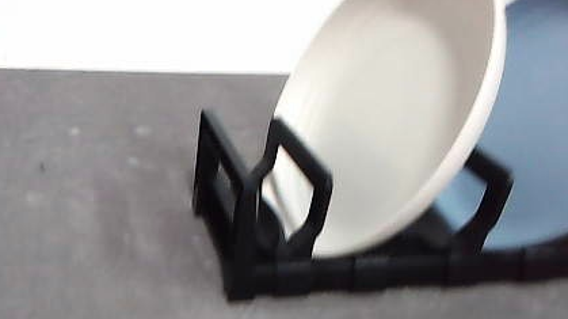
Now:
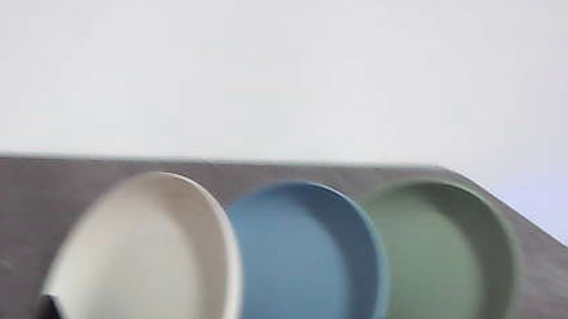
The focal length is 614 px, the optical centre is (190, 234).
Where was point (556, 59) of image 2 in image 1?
out of view
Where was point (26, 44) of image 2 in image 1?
out of view
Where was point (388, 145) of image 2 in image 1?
out of view
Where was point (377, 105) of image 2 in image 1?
out of view
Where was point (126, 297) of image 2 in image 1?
[361, 114]
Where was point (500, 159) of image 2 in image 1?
out of view
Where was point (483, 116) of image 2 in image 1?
out of view
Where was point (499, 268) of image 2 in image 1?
out of view
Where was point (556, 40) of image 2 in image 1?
out of view
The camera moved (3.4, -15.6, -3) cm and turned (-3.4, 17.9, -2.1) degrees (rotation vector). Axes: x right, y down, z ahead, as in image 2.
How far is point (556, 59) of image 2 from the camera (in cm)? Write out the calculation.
Match in image 1: out of view, so can't triangulate
Estimated depth ≈ 109.0 cm
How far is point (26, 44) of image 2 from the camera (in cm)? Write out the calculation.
Match in image 1: out of view, so can't triangulate
Estimated depth ≈ 71.5 cm
